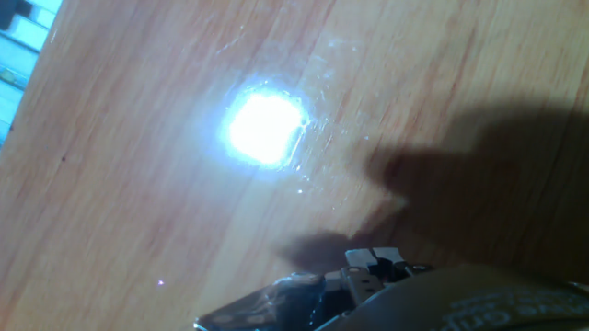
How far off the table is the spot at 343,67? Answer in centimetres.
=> about 0.0 cm
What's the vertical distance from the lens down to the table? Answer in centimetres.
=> about 27.7 cm
